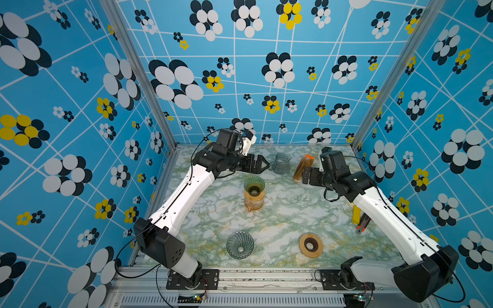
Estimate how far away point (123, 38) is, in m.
0.766
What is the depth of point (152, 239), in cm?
46.1
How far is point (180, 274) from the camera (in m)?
0.603
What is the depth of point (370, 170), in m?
1.107
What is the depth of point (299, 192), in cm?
101.2
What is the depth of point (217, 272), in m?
0.766
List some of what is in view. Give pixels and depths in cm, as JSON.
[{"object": "amber glass carafe", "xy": [251, 202], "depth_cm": 88.7}, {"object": "right wooden dripper ring", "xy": [310, 246], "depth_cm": 83.5}, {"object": "grey glass dripper", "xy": [240, 244], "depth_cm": 82.2}, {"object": "grey glass carafe", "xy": [281, 165], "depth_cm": 103.3}]
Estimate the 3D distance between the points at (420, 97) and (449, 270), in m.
0.693
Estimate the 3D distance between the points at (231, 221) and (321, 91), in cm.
80.6
